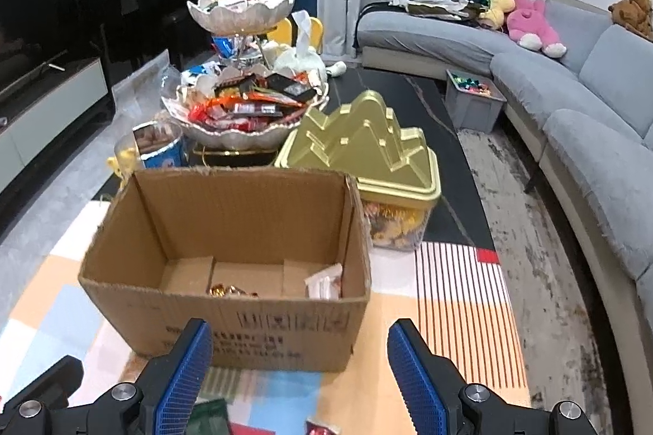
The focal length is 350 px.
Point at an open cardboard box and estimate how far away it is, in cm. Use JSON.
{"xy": [234, 344], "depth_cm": 29.0}
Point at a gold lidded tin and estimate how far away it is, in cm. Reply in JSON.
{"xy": [368, 151], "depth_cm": 38.8}
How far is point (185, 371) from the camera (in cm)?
9.3
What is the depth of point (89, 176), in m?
1.300
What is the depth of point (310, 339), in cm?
27.4
